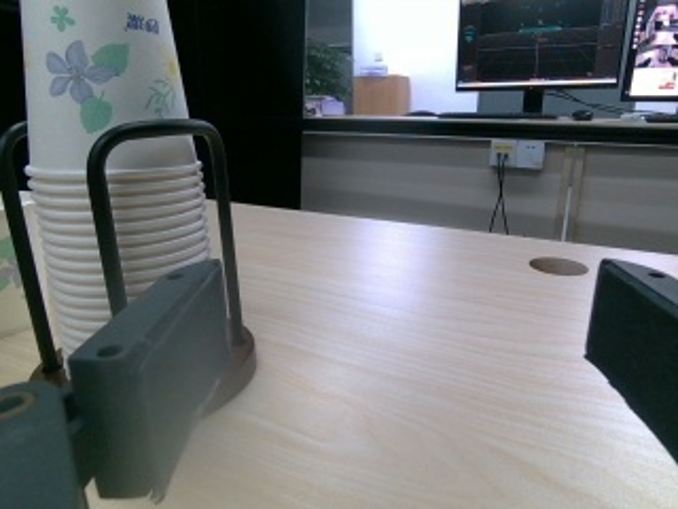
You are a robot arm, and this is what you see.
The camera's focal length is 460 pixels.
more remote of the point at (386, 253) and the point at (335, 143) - The point at (335, 143).
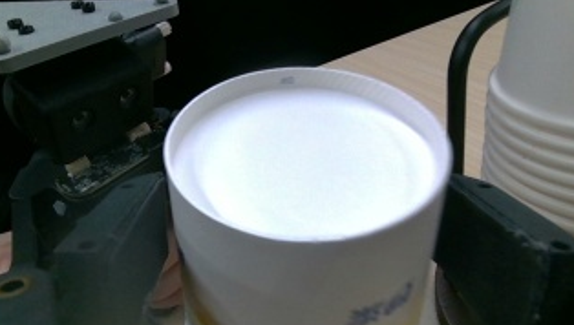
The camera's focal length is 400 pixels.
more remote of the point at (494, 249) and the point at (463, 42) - The point at (463, 42).
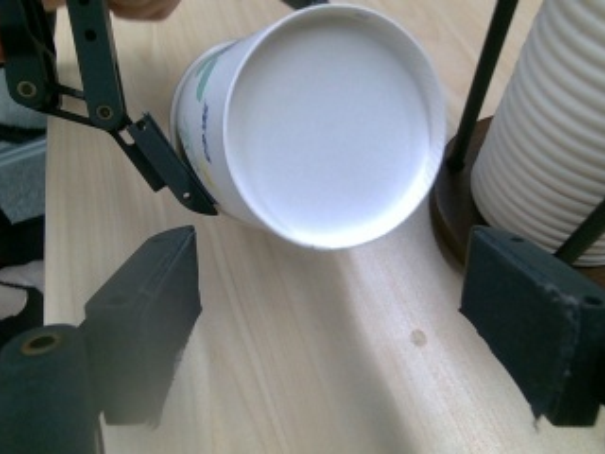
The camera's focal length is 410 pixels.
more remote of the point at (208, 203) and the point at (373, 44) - The point at (208, 203).
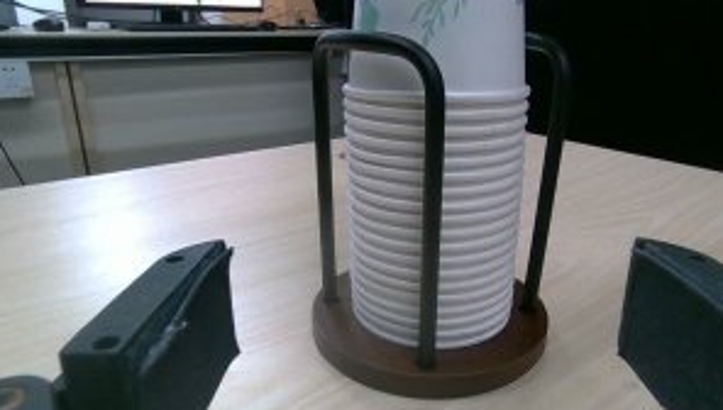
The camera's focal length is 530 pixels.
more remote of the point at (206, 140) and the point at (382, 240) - The point at (206, 140).
